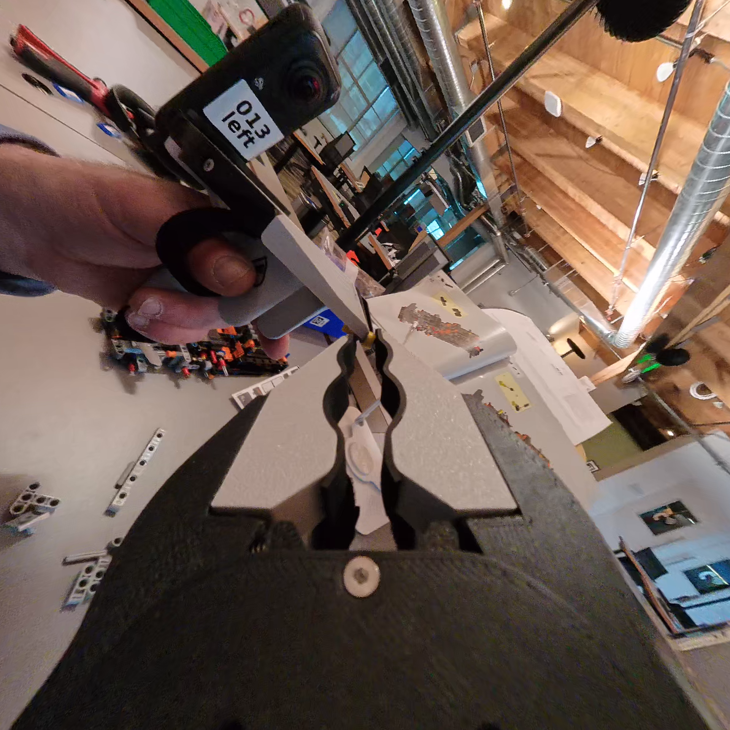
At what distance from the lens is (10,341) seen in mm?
266

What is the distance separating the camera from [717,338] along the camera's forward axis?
4.127 m

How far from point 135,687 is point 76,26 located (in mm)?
1227

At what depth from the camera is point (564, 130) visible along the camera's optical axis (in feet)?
14.327

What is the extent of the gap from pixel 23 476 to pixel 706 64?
4331 mm

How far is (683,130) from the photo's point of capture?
2743 millimetres

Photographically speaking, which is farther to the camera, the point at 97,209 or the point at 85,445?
the point at 85,445

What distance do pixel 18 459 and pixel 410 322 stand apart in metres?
0.487

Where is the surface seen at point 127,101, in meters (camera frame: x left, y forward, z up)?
(0.465, 0.598, 0.514)

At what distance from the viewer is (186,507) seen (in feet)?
0.207

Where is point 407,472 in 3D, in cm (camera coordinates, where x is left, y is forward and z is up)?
(-1.0, 7.1, -2.5)

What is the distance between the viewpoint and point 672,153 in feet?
9.054

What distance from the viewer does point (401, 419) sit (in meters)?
0.086

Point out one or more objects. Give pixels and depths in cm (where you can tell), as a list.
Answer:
- pin (369, 338)
- dark partly built model (189, 353): 37.8 cm

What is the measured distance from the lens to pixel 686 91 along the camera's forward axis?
2.634m

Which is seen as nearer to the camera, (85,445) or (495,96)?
(85,445)

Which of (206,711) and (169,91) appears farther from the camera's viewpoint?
(169,91)

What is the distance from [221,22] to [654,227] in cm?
475.1
